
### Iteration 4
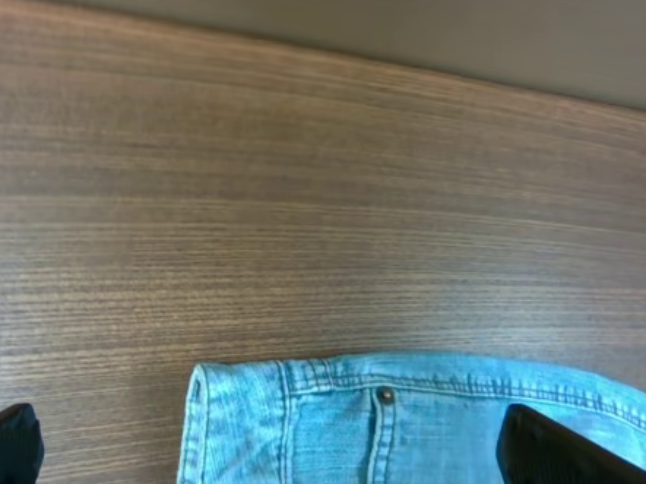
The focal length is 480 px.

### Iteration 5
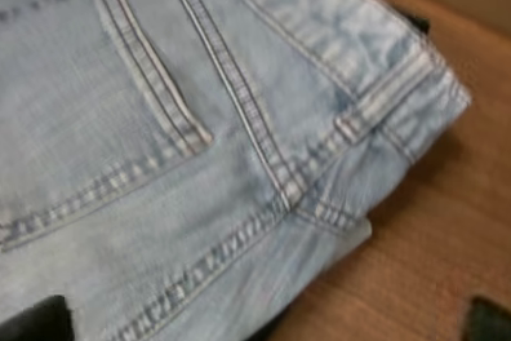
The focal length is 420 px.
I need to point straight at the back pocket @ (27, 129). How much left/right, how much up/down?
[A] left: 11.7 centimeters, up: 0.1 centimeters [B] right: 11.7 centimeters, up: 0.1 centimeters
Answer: [A]
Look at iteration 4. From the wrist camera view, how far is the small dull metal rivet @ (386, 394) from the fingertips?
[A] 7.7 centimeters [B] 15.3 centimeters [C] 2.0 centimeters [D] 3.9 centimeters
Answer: [B]
